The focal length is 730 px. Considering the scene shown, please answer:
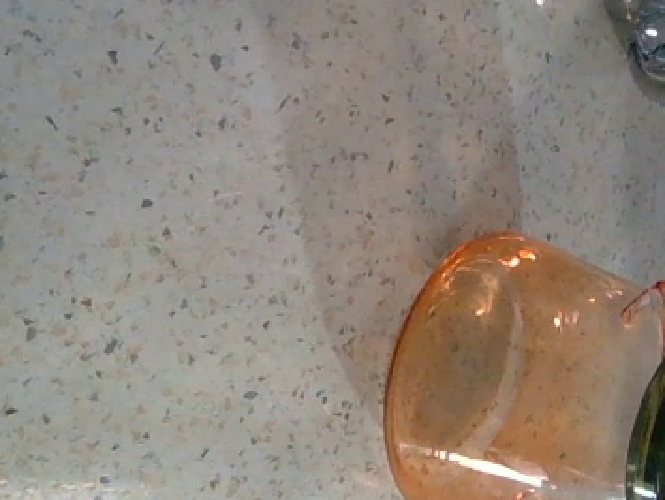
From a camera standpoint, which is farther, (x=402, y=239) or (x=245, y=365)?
(x=402, y=239)

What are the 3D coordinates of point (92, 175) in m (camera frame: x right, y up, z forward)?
(-0.055, 0.017, 0.167)

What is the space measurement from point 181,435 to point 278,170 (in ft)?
0.245

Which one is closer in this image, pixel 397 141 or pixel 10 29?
pixel 10 29

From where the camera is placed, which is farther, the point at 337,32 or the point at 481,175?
the point at 481,175

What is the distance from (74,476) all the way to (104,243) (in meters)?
0.055

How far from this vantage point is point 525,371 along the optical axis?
0.718ft

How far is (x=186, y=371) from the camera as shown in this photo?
195 mm

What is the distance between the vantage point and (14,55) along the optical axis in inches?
5.91

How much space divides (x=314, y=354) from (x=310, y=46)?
0.300 feet

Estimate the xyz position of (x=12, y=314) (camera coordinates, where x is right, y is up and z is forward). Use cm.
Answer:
(-6.9, -1.4, 16.1)

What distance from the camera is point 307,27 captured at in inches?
7.90

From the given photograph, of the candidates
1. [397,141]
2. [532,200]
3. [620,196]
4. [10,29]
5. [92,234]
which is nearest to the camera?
[10,29]

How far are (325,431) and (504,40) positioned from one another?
0.151m

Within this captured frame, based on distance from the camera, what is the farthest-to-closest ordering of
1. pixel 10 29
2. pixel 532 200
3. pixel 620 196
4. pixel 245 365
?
pixel 620 196
pixel 532 200
pixel 245 365
pixel 10 29

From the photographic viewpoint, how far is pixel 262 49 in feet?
0.629

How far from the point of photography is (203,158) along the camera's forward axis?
18.6 cm

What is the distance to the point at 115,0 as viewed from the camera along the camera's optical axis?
0.162m

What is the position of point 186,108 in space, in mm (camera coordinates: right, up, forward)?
(-36, 35, 180)

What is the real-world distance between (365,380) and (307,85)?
0.321ft

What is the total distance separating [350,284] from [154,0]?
0.342 feet

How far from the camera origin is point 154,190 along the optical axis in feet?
0.585

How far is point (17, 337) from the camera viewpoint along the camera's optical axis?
0.163 meters
